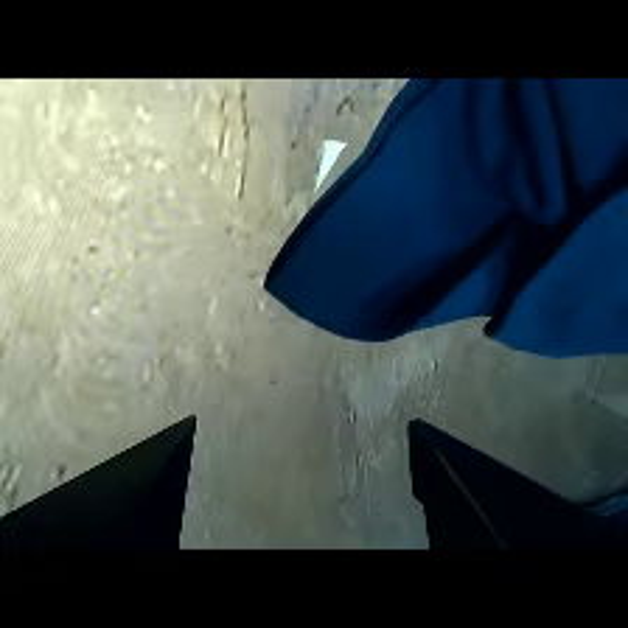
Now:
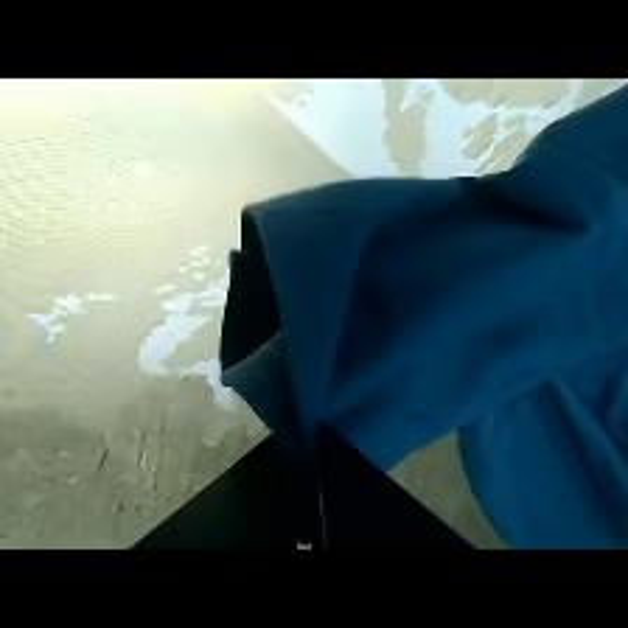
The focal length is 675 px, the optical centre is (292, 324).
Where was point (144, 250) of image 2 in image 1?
out of view
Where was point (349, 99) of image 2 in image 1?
out of view
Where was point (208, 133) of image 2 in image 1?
out of view
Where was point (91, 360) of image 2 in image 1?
out of view
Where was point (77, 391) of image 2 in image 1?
out of view
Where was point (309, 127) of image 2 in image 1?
out of view
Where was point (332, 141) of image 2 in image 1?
out of view
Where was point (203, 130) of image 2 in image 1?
out of view
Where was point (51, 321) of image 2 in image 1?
out of view
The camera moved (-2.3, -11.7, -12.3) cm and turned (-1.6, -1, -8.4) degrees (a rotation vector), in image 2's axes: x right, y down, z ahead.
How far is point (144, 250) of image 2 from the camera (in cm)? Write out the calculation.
In image 1: out of view, so can't triangulate
Depth by eye ≈ 21.5 cm
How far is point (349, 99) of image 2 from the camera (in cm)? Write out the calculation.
In image 1: out of view, so can't triangulate
Depth by eye ≈ 22.1 cm
